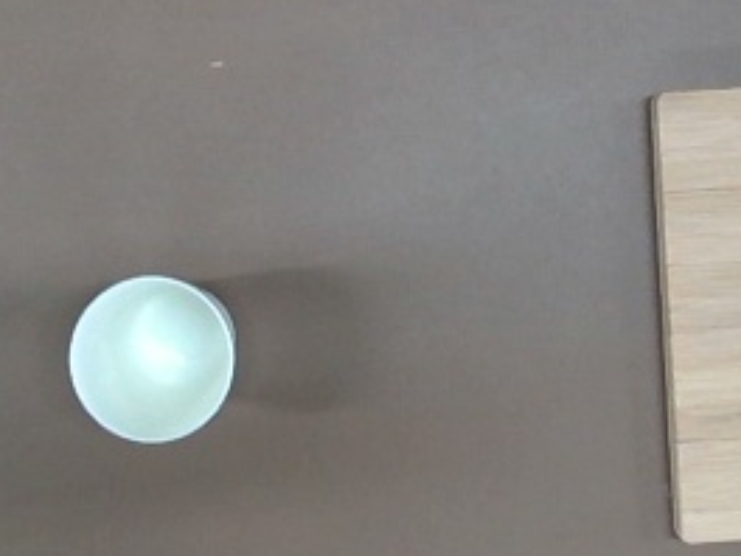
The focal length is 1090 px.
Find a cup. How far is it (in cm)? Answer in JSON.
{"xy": [152, 349], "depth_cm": 56.3}
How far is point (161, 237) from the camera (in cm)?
57.9
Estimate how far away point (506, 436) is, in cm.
58.2
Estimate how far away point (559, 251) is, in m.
0.579
